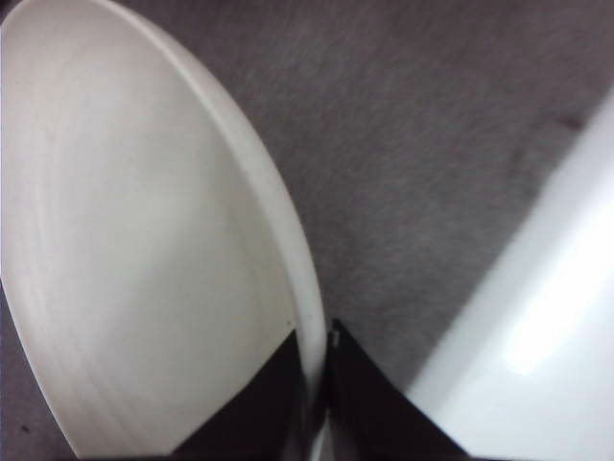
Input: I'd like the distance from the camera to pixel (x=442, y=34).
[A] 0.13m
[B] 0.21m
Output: [B] 0.21m
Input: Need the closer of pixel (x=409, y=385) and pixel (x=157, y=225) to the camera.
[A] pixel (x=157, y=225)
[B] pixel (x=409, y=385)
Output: [A] pixel (x=157, y=225)
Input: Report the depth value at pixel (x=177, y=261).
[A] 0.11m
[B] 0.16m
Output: [B] 0.16m
